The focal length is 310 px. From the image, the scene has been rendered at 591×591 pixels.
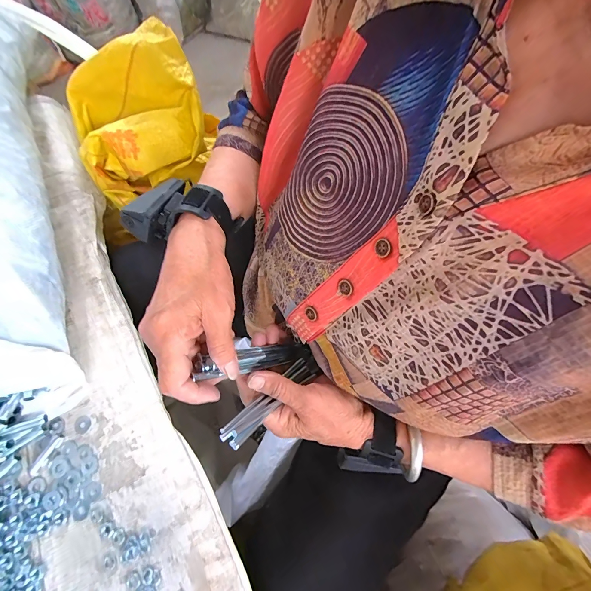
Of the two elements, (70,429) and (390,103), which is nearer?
(390,103)

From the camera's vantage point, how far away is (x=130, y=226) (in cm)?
27.0

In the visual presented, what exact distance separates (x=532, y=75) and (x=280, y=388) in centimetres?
26.6

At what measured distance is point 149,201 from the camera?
0.269 metres

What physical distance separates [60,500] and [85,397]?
106 millimetres

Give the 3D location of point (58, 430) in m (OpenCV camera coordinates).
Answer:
(-0.278, 0.157, 0.359)

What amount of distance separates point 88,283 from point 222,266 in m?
0.272

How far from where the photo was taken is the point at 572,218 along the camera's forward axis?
0.146 meters

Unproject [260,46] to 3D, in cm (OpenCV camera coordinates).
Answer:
(-3.0, -20.9, 25.5)

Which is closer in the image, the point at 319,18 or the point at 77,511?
the point at 319,18

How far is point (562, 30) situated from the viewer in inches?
5.13

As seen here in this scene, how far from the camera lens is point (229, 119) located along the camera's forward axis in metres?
0.314

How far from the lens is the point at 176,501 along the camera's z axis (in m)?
0.339

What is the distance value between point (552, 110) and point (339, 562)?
0.428 metres

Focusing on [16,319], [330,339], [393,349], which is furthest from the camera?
[16,319]

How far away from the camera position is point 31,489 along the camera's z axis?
0.340 meters

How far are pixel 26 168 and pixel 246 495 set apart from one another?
56.1 centimetres

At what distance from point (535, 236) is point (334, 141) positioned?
0.128 meters

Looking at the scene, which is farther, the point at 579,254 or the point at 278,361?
the point at 278,361

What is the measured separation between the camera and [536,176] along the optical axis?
0.143m

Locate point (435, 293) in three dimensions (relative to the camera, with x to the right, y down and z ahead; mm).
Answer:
(89, -2, 201)

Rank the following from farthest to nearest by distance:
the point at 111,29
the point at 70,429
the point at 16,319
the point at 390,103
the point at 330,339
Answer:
1. the point at 111,29
2. the point at 70,429
3. the point at 16,319
4. the point at 330,339
5. the point at 390,103

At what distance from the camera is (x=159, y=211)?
270mm
